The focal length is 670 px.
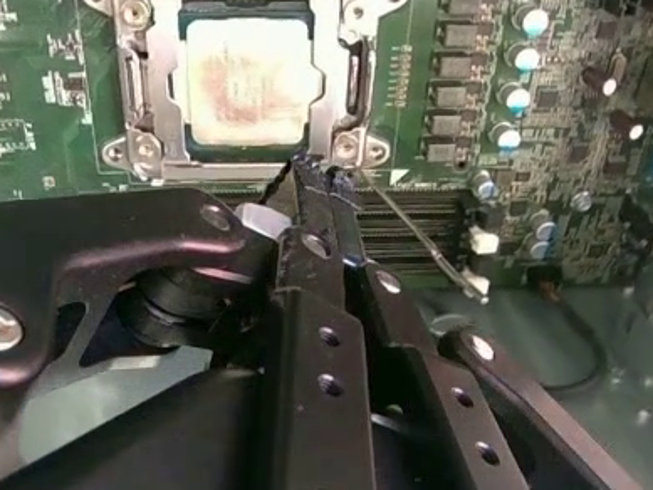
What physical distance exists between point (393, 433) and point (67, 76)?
0.575ft

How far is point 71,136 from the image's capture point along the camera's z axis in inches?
8.89

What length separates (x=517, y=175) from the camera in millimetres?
255

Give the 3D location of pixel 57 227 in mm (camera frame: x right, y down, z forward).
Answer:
(-36, -2, 86)

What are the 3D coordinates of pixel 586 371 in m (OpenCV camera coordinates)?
(0.092, 0.045, 0.247)

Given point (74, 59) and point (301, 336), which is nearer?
point (301, 336)

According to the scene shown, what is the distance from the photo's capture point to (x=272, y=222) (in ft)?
0.43

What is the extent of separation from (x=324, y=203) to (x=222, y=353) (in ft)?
0.15

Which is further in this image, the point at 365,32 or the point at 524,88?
the point at 524,88

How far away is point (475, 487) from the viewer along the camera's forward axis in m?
0.08

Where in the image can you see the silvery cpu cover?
[138,72]

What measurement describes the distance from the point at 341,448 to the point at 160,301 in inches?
1.73

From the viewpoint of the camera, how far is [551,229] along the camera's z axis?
10.29 inches

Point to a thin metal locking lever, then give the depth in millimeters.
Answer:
[435, 254], 258 millimeters

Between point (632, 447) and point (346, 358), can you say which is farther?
point (632, 447)

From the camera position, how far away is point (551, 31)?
22.6 centimetres

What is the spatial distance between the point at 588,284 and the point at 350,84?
0.14 metres

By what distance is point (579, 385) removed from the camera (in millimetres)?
237

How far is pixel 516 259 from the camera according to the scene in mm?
278
